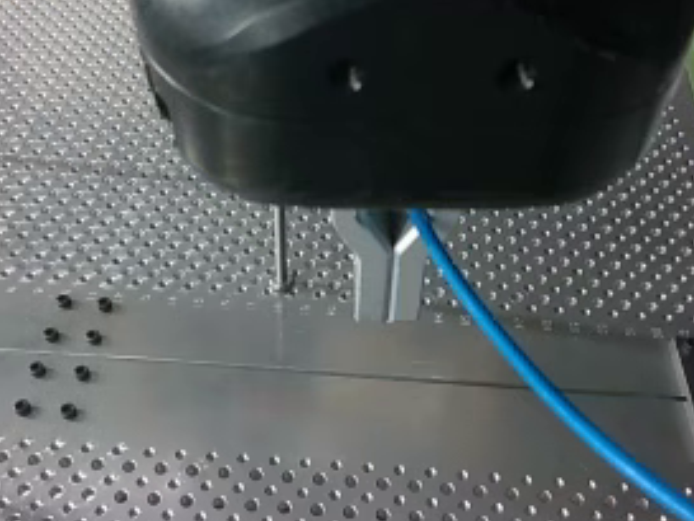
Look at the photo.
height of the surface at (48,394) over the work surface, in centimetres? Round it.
0 centimeters
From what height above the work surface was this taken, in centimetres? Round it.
45 centimeters
